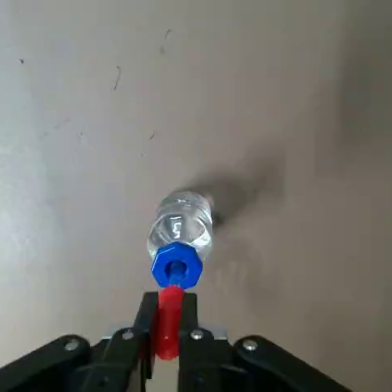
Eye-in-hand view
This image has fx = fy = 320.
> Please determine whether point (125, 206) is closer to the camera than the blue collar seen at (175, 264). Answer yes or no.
No.
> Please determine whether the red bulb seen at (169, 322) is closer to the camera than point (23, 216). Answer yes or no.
Yes.
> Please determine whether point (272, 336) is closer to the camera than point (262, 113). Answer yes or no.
No.
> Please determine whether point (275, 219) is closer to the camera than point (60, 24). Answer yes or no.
No.
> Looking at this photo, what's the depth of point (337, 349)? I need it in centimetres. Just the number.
37.8
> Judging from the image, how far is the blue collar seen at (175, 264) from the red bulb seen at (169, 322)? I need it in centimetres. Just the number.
9.4
